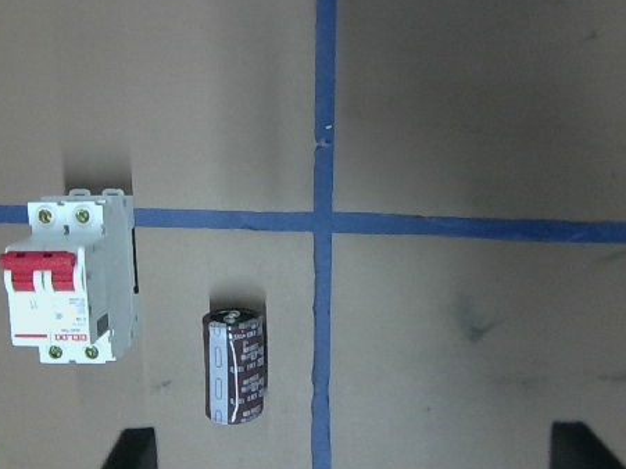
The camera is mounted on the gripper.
[request] What's the minimum gripper opening that fits around the capacitor at 233,332?
[reply] 0.031 m
[request] what depth is the white circuit breaker at 70,275 at
[reply] 0.277 m
[request] Okay, and how long is the capacitor at 233,332?
[reply] 0.057 m
